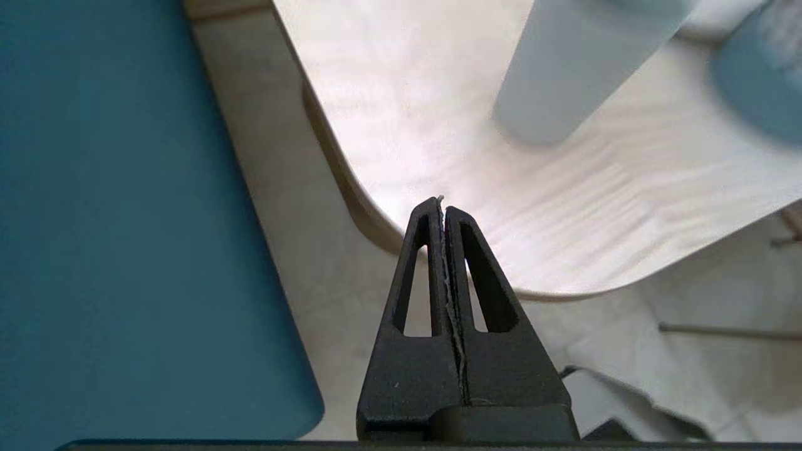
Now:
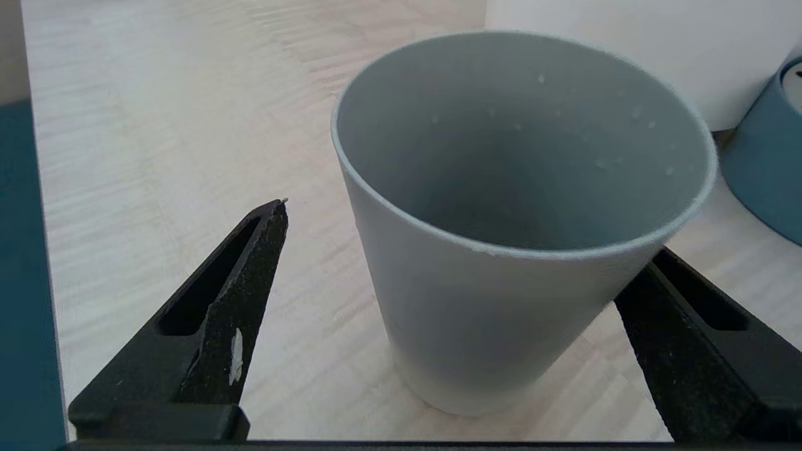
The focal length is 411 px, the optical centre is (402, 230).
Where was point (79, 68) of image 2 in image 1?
out of view
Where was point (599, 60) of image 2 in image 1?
out of view
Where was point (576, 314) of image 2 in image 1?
[620, 62]
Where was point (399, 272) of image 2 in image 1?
[563, 30]
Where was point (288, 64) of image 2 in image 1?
out of view
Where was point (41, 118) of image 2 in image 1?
out of view
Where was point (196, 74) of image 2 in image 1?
out of view
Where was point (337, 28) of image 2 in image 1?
out of view
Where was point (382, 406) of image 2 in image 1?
[485, 132]
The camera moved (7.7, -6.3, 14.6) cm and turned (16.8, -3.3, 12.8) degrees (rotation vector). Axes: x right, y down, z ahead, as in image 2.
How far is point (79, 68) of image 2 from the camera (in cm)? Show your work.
In image 1: out of view, so can't triangulate
Estimated depth ≈ 33.6 cm
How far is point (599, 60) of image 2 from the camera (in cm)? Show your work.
In image 1: out of view, so can't triangulate
Estimated depth ≈ 9.6 cm
